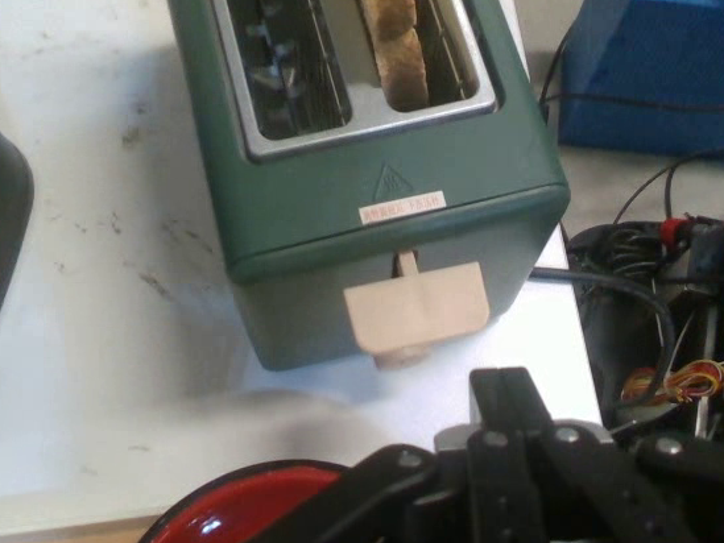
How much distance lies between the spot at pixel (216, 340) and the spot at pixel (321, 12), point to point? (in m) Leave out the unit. 0.187
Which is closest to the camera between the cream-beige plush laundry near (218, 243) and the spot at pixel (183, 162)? no cream-beige plush laundry in view
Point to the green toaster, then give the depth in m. (373, 179), 0.282 m
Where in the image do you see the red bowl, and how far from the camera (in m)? (241, 508), 0.343 m
